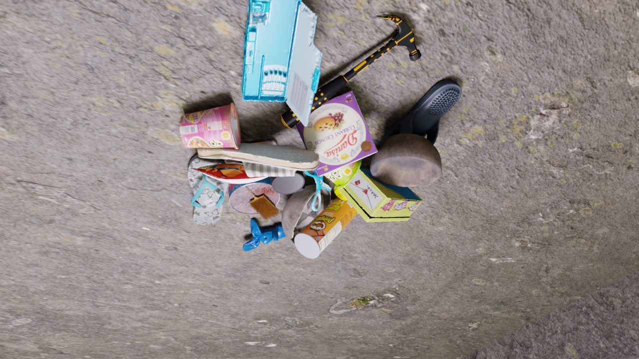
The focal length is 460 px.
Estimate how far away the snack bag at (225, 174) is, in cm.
102.5
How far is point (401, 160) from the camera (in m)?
1.024
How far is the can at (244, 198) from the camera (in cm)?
117.2
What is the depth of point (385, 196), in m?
1.128
